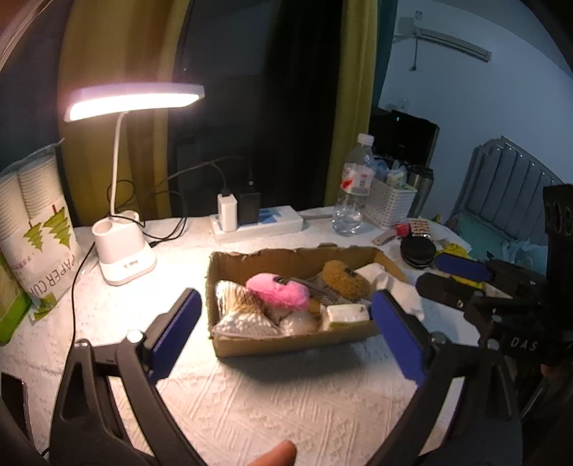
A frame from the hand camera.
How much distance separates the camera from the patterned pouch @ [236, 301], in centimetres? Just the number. 22.8
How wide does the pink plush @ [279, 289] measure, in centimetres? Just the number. 3.3
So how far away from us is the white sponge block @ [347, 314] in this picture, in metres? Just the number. 0.221
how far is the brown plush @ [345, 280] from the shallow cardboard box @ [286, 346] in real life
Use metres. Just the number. 0.108
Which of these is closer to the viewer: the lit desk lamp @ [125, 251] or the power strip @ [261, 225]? lit desk lamp
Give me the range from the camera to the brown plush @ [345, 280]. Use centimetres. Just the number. 26.0
